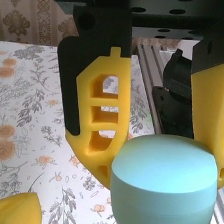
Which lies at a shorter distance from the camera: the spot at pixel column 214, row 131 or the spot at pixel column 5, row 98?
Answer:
spot at pixel column 214, row 131
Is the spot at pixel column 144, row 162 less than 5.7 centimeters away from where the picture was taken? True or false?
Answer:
False
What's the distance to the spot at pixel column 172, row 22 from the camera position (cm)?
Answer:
11.8
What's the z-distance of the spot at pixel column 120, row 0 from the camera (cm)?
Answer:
9.0
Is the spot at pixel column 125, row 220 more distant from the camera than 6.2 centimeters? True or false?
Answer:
True
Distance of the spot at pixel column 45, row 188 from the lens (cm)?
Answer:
36.9
